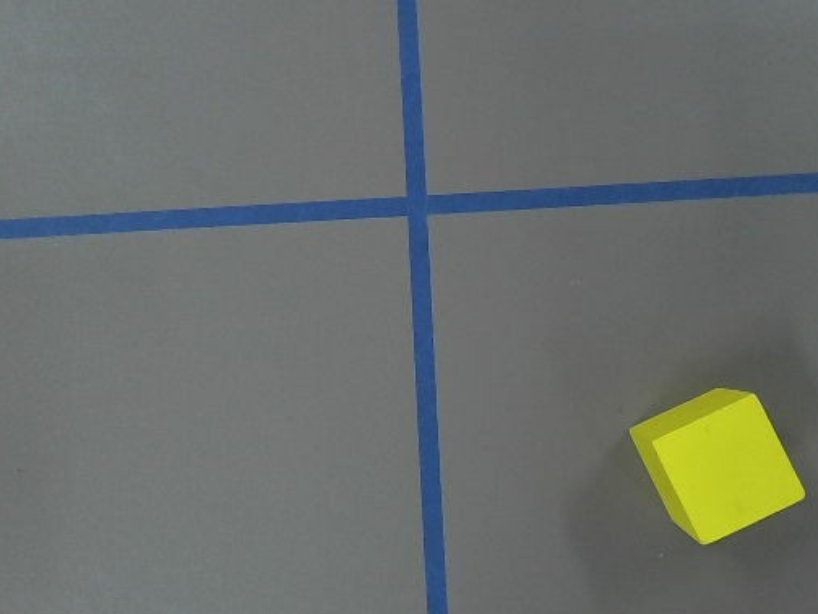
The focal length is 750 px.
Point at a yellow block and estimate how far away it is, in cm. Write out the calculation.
Location: (716, 466)
Endpoints: (686, 401), (749, 526)
Size in the image = √((749 − 686)² + (526 − 401)²) = 140 px
Actual size ≈ 6.3 cm
Distance from the camera = focal length × actual size / size in the image = 750 × 6.3 / 140 = 33.8 cm
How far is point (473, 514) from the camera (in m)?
0.371
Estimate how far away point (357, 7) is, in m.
0.386
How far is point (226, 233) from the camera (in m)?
0.382
